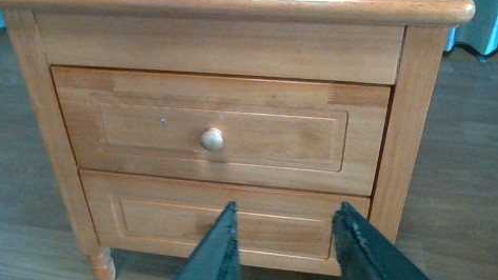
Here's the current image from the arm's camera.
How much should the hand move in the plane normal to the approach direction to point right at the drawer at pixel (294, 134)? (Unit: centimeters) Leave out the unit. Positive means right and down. (4.6, 18.0)
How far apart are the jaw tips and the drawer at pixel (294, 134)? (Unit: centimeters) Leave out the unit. 36.9
